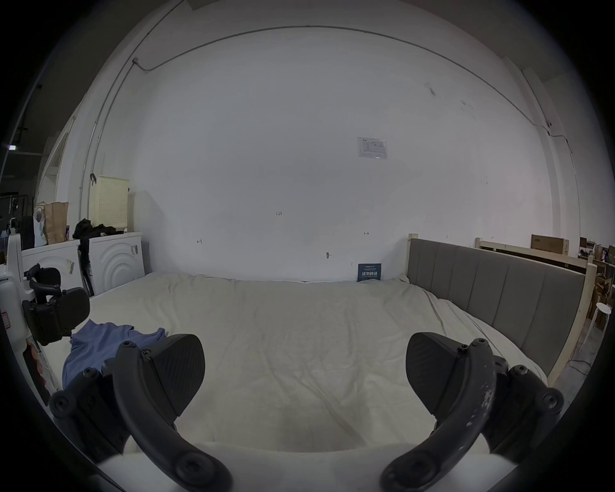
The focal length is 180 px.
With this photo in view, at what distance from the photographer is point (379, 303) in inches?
31.79

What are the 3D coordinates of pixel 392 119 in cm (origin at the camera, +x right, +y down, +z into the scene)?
(67.1, -101.0, 111.2)

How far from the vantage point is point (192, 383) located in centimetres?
6.0

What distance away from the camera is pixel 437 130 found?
110.5cm

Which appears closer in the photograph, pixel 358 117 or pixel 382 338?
pixel 382 338

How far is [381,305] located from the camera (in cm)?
77.8

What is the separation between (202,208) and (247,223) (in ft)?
1.292

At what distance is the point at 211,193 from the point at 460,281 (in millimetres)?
1615

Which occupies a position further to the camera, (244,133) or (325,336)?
(244,133)

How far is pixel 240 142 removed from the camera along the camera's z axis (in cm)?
115.8

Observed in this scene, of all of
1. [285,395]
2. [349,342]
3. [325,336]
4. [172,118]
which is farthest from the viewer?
[172,118]

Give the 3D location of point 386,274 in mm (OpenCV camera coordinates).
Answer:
(582, 202, 1250)

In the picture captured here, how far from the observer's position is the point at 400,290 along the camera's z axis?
0.946 m

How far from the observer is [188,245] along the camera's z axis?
1.252 meters

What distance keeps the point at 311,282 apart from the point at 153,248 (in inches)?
56.64

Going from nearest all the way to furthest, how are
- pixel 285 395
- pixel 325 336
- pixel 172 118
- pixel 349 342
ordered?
pixel 285 395
pixel 349 342
pixel 325 336
pixel 172 118

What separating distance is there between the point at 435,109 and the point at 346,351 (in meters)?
1.985

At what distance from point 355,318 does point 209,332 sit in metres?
0.556

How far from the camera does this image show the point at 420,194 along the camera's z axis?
118.4cm

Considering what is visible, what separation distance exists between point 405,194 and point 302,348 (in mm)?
1227

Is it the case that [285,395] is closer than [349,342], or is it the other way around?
[285,395]

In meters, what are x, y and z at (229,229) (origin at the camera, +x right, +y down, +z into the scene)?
(-0.562, -0.123, 1.234)

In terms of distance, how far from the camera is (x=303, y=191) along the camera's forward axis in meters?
1.200
